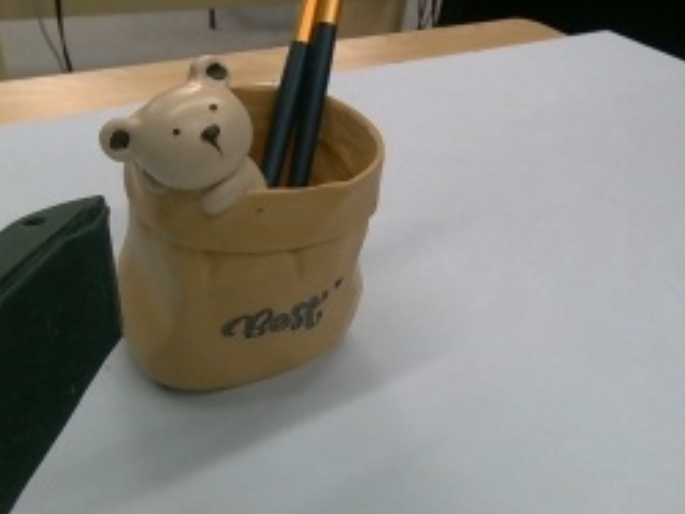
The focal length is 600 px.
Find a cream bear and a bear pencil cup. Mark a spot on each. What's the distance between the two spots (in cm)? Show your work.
Cream bear: pixel (185, 136), depth ~ 13.5 cm
Bear pencil cup: pixel (237, 257), depth ~ 16.2 cm
Offset across the image ~ 3.0 cm
Depth offset = 16.2 - 13.5 = 2.7 cm
Straight-line distance = sqrt(offset across the image**2 + depth offset**2) = sqrt(3.0**2 + 2.7**2) = 4.0 cm
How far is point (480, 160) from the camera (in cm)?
34.8
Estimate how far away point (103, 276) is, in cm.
9.0
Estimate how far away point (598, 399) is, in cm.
21.3
